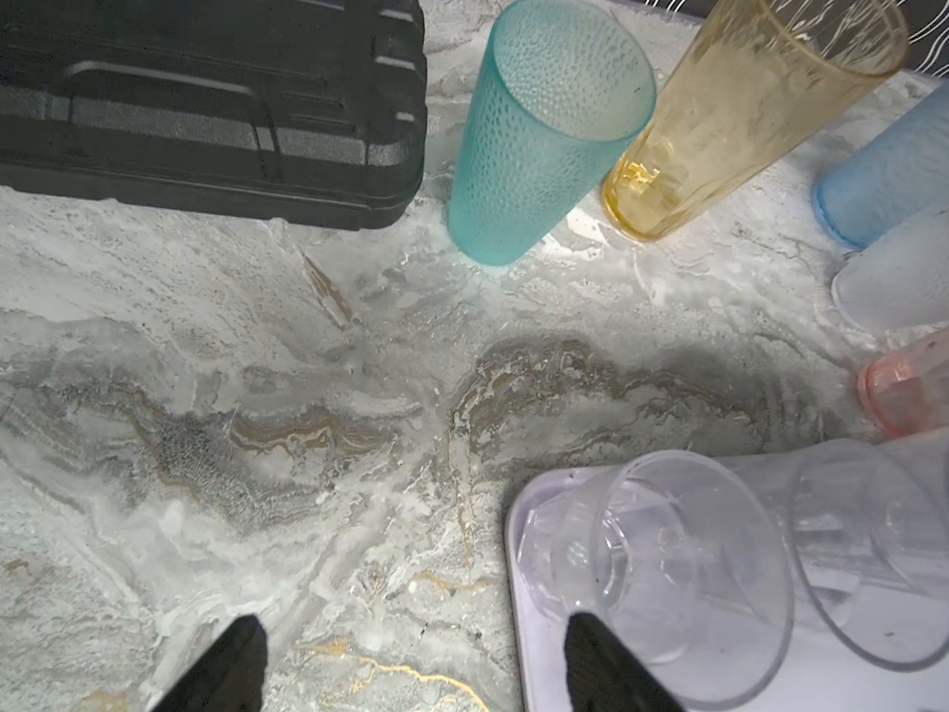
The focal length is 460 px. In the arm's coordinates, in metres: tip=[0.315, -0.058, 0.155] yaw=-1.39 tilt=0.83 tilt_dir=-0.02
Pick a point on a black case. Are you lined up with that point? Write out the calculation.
Black case: pixel (250, 108)
Spot straight below the gripper: (360, 592)
Gap right in the picture: about -0.065 m
Gap up in the picture: about 0.205 m
Picture right, in the arm's axes = (cos(yaw), sin(yaw)) = (cos(-1.39), sin(-1.39)) = (0.180, -0.984)
Picture up, in the arm's axes = (-sin(yaw), cos(yaw)) = (0.984, 0.180)
Move = gap right * picture right + gap up * picture up = -0.065 * (0.180, -0.984) + 0.205 * (0.984, 0.180) = (0.190, 0.101) m
Goal = tip + move = (0.315, -0.058) + (0.190, 0.101) = (0.505, 0.043) m
Distance to move = sqrt(0.190^2 + 0.101^2) = 0.215 m
Lined up (within 0.02 m)? 0.215 >= 0.02, so no
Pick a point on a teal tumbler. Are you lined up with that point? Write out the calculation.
Teal tumbler: pixel (558, 77)
Spot straight below the gripper: (360, 592)
Gap right in the picture: about 0.084 m
Gap up in the picture: about 0.230 m
Picture right, in the arm's axes = (cos(yaw), sin(yaw)) = (cos(-1.39), sin(-1.39)) = (0.180, -0.984)
Picture up, in the arm's axes = (-sin(yaw), cos(yaw)) = (0.984, 0.180)
Move = gap right * picture right + gap up * picture up = 0.084 * (0.180, -0.984) + 0.230 * (0.984, 0.180) = (0.241, -0.041) m
Goal = tip + move = (0.315, -0.058) + (0.241, -0.041) = (0.556, -0.099) m
Distance to move = sqrt(0.241^2 + (-0.041)^2) = 0.244 m
Lined up (within 0.02 m)? 0.244 >= 0.02, so no
